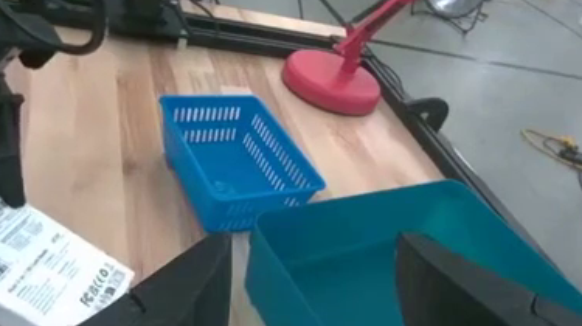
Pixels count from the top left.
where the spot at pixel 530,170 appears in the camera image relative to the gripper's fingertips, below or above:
above
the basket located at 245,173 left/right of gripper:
left
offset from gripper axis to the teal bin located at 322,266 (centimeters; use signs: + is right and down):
[+3.8, +19.3]
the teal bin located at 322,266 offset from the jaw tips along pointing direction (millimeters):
300
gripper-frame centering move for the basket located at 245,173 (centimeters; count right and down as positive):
[-3.4, +14.2]
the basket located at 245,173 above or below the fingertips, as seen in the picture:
above
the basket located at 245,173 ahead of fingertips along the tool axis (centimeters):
40.1
